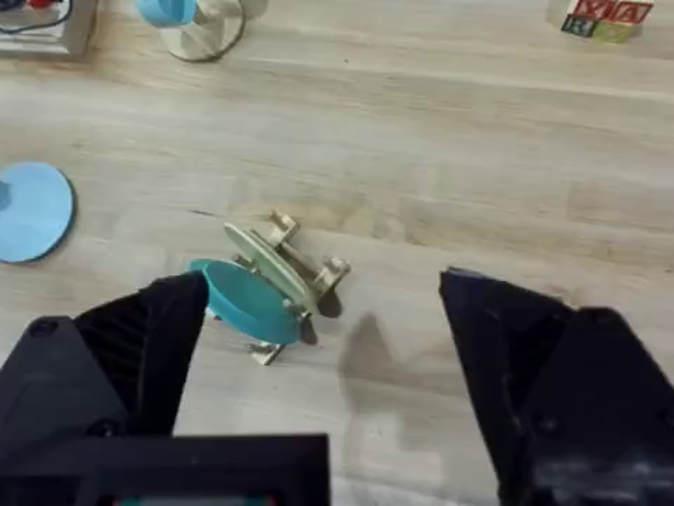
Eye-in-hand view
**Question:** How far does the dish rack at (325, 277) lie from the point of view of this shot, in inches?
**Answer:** It's roughly 20in from the lens.

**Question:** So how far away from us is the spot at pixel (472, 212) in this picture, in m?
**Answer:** Estimated at 0.51m.

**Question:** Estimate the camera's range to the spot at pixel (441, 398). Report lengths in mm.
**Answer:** 480mm or so.

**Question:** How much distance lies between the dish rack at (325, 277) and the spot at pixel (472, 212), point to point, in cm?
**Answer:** Somewhere around 16cm.

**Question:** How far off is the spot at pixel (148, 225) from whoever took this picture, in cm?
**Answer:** Estimated at 55cm.

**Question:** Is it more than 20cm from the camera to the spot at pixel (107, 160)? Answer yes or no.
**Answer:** yes

